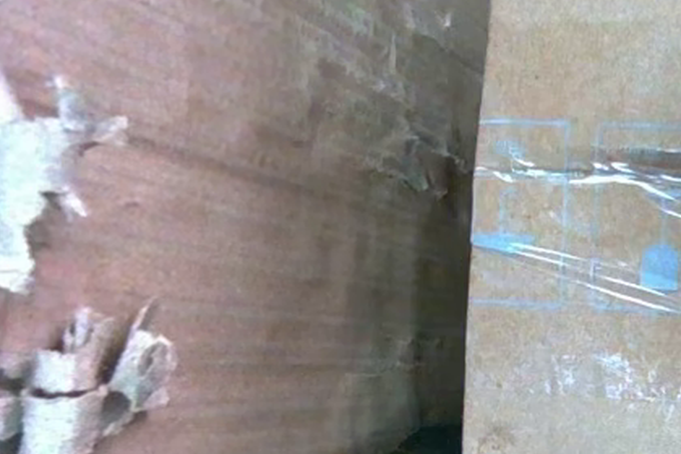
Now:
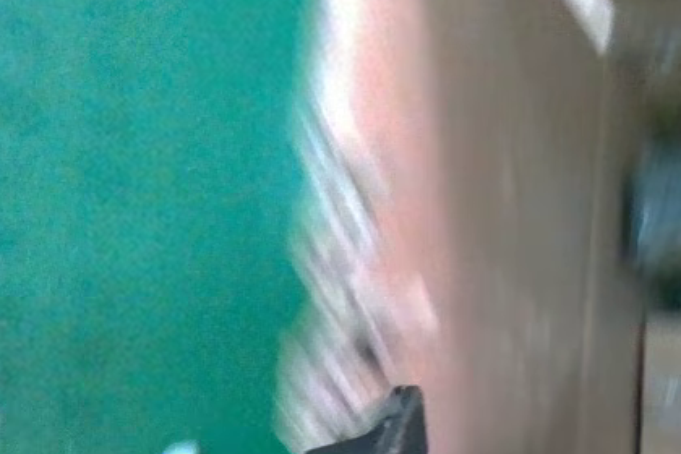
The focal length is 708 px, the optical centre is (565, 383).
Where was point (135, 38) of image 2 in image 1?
out of view
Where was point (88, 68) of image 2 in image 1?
out of view
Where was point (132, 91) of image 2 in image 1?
out of view
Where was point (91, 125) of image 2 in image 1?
out of view
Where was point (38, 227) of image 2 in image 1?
out of view
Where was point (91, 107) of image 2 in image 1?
out of view
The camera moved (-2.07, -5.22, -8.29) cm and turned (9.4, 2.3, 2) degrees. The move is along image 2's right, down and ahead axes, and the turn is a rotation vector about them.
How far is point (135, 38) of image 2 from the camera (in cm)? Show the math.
Match in image 1: out of view, so can't triangulate
Depth: about 40.5 cm
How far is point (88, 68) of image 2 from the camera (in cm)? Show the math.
Match in image 1: out of view, so can't triangulate
Depth: about 40.1 cm
